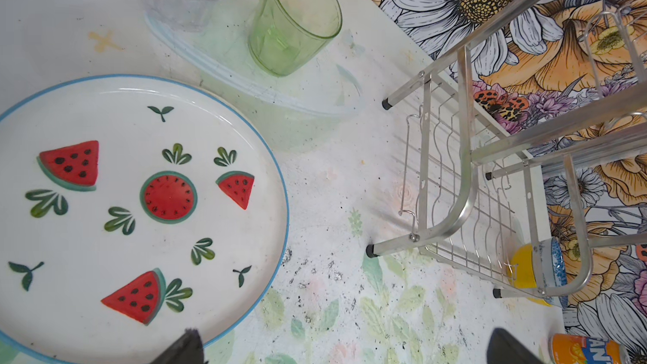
If the wrist turned the camera toward the white plate seen at 24,223, would it be turning right or left? Left
Fill the blank with right or left so the sentence is correct for the camera view: 'The gripper is not to the ___ of the green tumbler.' Left
